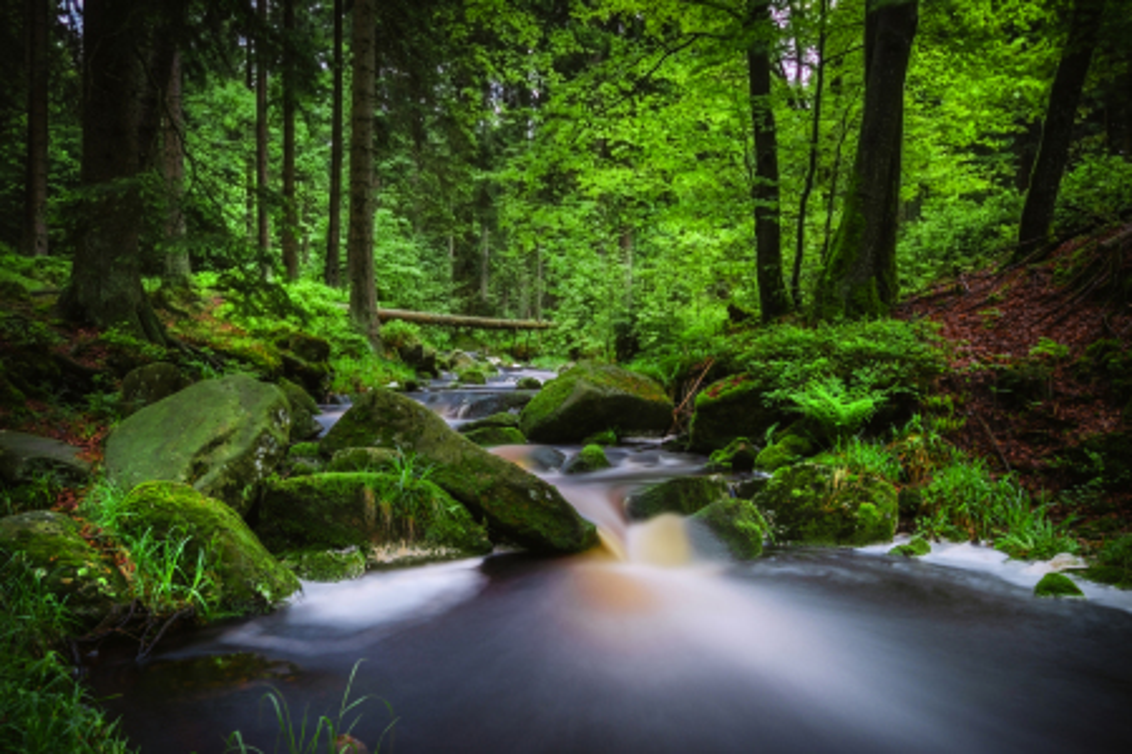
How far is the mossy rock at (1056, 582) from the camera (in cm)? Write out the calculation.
Endpoints: (1034, 589), (1081, 589)
Physical size ≈ 31.4 cm
Size in the image = 1081 − 1034 = 47 px
Focal length ≈ 580 px
Distance = focal length × physical size ÷ size in the image = 580 × 31.4 ÷ 47 = 387.5 cm
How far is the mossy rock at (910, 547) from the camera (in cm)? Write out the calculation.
Endpoints: (888, 552), (931, 546)
Physical size ≈ 34.8 cm
Size in the image = √((931 − 888)² + (552 − 546)²) = 43 px
Distance = focal length × physical size ÷ size in the image = 580 × 34.8 ÷ 43 = 469.4 cm
